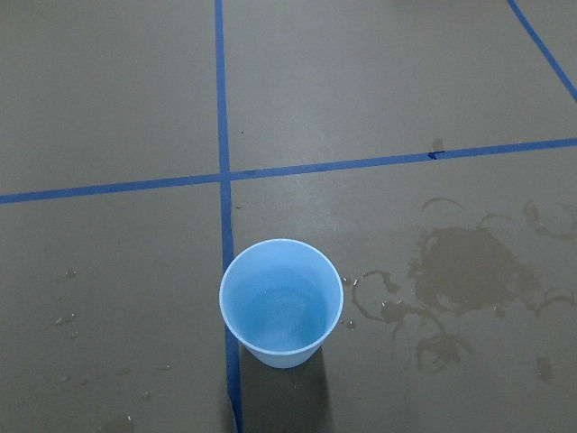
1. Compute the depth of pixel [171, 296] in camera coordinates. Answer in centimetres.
34.6
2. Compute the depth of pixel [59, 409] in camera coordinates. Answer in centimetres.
30.0
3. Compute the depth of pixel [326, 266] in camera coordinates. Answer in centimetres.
27.0
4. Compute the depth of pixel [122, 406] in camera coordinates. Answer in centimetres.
30.1
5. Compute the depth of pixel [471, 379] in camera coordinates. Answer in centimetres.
31.0
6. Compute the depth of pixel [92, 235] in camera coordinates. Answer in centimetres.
37.6
